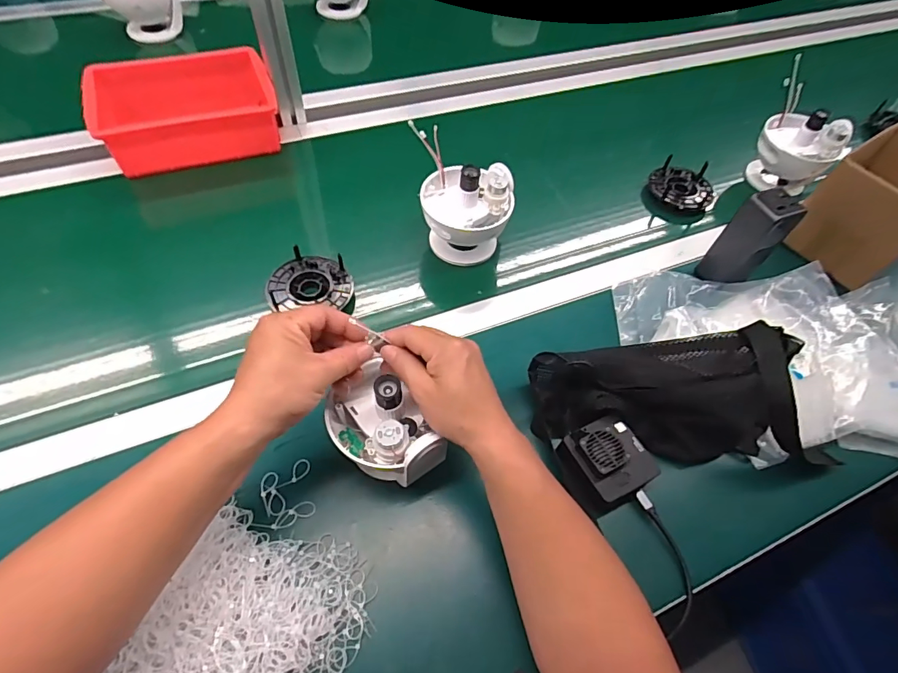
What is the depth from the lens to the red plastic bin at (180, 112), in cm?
69.8
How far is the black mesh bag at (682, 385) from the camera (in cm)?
48.8
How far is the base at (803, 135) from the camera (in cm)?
69.0
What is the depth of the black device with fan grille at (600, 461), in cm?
47.3
